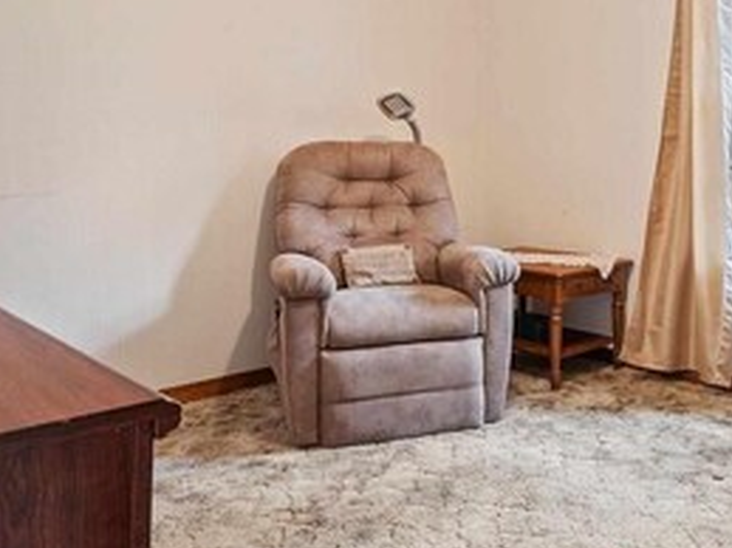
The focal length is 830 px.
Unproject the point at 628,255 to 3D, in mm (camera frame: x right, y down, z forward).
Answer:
(1264, -84, 3887)

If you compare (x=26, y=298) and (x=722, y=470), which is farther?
(x=26, y=298)

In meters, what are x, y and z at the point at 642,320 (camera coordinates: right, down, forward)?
(1.27, 0.21, 3.73)

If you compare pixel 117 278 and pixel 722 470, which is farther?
pixel 117 278

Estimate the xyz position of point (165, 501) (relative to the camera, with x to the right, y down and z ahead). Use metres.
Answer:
(-0.55, 0.64, 2.70)

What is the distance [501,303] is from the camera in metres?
3.29

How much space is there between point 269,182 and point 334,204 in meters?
0.35

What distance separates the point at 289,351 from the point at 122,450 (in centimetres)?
218

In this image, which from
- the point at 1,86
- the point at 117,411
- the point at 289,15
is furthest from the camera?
the point at 289,15

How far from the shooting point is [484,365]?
3.28 metres

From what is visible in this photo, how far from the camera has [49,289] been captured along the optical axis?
3.38m

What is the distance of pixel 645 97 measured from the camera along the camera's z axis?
370 cm

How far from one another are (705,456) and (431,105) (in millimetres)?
2286

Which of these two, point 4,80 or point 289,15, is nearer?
point 4,80

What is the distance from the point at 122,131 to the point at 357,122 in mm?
1104

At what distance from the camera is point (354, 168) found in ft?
12.3

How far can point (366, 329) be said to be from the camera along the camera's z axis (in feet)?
10.0

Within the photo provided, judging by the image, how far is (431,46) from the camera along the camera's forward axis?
427 cm

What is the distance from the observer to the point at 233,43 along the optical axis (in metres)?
3.66

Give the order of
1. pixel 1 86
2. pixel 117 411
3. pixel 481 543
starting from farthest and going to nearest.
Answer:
1. pixel 1 86
2. pixel 481 543
3. pixel 117 411

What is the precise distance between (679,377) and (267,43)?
2380 millimetres

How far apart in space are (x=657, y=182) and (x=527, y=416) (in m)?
1.19

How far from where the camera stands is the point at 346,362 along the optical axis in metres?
3.05
